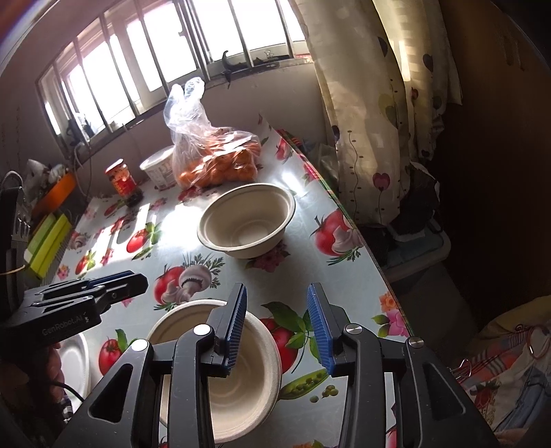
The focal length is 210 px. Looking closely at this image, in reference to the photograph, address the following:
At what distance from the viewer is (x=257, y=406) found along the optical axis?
4.70 inches

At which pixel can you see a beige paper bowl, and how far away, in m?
(240, 375), 0.165 m

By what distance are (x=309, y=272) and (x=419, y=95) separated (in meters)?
0.721

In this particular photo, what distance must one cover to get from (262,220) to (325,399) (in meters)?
0.250

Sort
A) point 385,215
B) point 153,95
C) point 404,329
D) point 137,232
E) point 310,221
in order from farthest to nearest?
point 153,95 → point 385,215 → point 137,232 → point 310,221 → point 404,329

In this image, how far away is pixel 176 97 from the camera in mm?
304

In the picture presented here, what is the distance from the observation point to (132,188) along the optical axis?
19.58 inches

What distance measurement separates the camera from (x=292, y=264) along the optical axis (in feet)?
0.848

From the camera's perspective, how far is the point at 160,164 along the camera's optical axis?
0.466m

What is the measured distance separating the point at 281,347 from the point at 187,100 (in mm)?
411

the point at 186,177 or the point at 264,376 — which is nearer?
the point at 264,376

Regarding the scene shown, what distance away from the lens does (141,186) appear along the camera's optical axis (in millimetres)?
609

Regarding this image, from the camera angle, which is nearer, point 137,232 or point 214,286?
point 214,286

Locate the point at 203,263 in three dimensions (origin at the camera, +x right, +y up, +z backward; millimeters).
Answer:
(-105, -43, -296)

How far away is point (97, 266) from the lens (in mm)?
366

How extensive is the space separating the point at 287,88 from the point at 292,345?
0.686 meters

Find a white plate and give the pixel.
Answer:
[75, 361]

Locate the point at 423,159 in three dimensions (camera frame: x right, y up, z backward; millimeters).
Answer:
(586, 295, -648)

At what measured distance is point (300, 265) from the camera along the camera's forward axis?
9.99 inches
